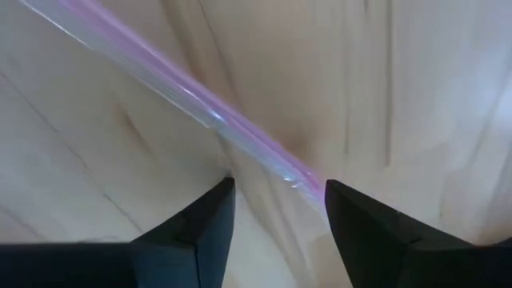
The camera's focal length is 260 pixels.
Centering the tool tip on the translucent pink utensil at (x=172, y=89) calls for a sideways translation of 4 cm left.
